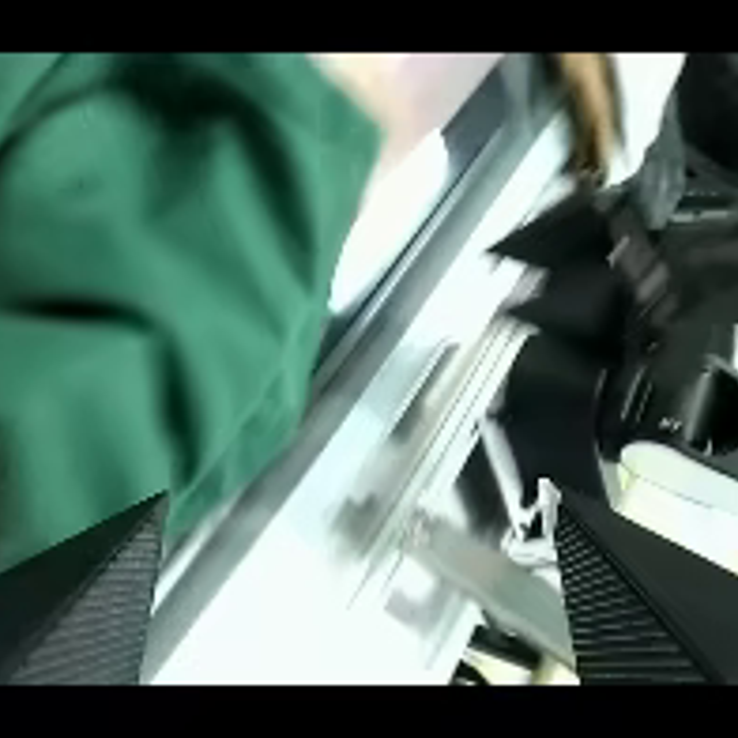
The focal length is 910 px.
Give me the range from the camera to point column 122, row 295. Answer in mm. 382 mm
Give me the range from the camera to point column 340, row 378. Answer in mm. 561 mm
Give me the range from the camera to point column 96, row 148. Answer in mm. 369 mm
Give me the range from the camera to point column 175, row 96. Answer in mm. 398 mm
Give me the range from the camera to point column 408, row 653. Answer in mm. 645 mm
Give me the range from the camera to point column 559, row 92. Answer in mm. 777 mm
